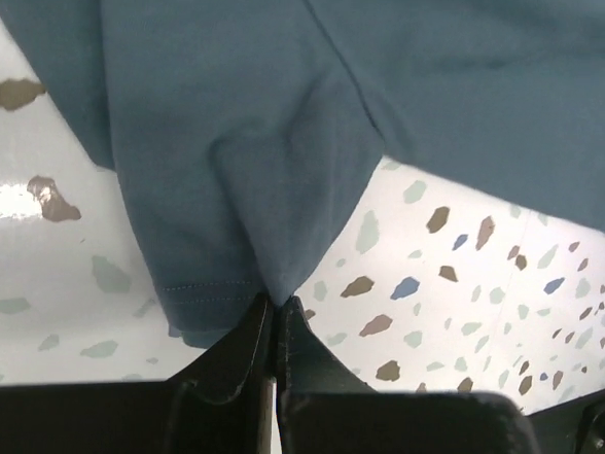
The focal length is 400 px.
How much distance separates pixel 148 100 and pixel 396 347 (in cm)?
18.7

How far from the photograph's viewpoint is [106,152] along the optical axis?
0.14 meters

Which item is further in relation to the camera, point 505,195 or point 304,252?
point 505,195

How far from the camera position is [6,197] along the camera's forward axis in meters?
0.13

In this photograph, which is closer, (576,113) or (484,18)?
(484,18)

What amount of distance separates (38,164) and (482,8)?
0.629ft

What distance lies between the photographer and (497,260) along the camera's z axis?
249mm

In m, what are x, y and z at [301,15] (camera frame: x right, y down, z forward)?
(0.000, -0.081, 0.156)

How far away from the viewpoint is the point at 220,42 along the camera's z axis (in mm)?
146

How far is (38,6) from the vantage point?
0.400ft

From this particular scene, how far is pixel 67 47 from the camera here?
12.8cm

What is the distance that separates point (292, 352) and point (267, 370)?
0.033 feet

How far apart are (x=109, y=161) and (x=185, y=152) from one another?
0.088 feet

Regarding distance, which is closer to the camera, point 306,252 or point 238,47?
point 238,47

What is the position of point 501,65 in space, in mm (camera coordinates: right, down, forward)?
(99, -80, 200)

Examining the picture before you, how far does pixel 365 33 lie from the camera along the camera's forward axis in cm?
16.8

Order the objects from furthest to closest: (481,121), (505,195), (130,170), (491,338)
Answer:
(491,338)
(505,195)
(481,121)
(130,170)

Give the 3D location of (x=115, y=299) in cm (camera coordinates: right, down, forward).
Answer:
(-7.5, 2.9, 16.0)

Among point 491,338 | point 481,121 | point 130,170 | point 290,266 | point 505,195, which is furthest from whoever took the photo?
point 491,338

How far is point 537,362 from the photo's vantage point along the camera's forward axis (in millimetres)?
309

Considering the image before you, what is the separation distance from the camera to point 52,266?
0.15 metres

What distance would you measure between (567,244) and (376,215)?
6.50 inches
